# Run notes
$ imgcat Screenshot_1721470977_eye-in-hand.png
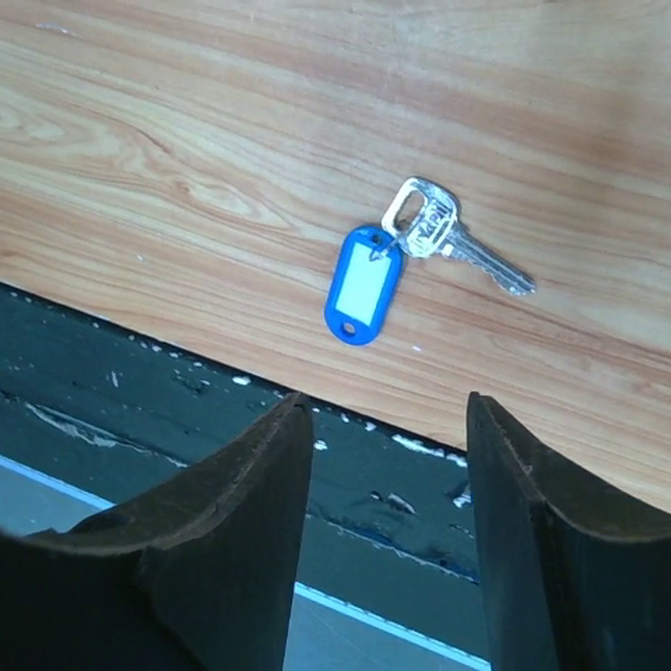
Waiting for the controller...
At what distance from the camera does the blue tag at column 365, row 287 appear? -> The camera is separated from the blue tag at column 365, row 287 by 21.1 centimetres.
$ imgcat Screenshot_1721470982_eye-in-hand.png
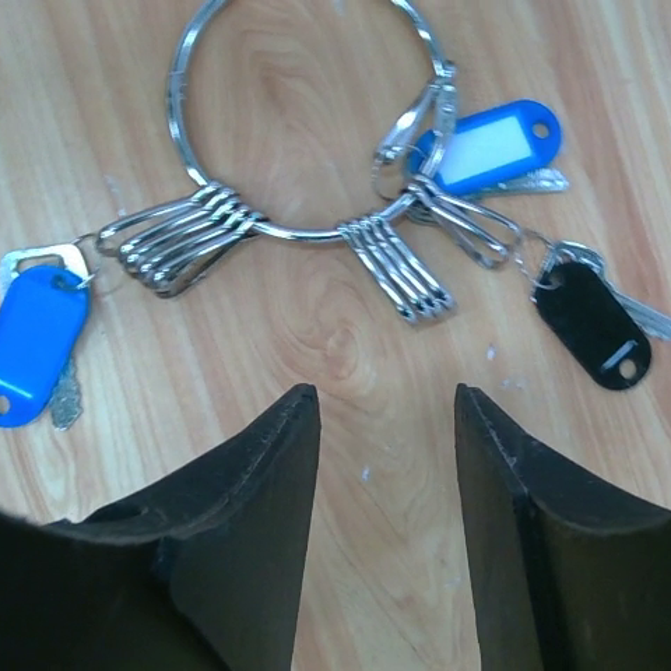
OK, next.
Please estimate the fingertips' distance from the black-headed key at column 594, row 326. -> Right now, the black-headed key at column 594, row 326 is 8.5 centimetres from the gripper tips.
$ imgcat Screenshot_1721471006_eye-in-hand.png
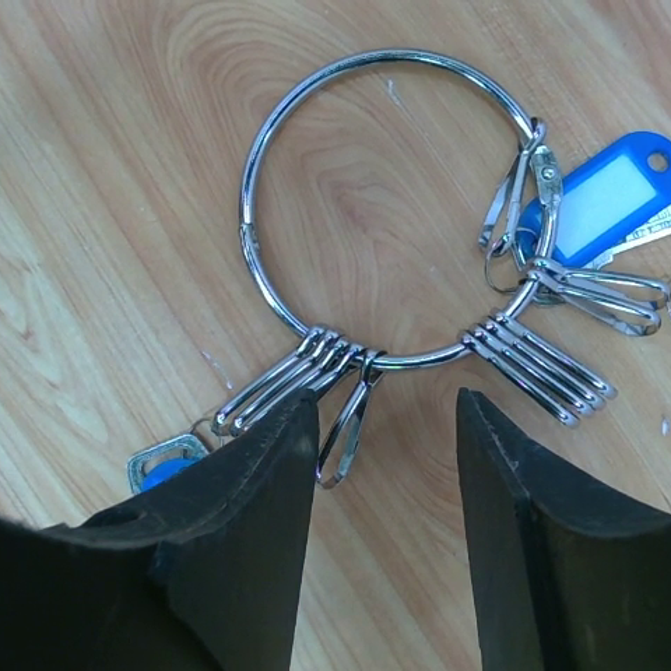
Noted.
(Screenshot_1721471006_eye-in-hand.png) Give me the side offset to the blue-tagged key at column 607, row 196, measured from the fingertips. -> The sideways correction needed to align the end effector with the blue-tagged key at column 607, row 196 is 6.3 centimetres right.
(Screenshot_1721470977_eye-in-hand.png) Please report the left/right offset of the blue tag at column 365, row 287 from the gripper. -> Taken left-right from the claw, the blue tag at column 365, row 287 is located 0.3 centimetres left.
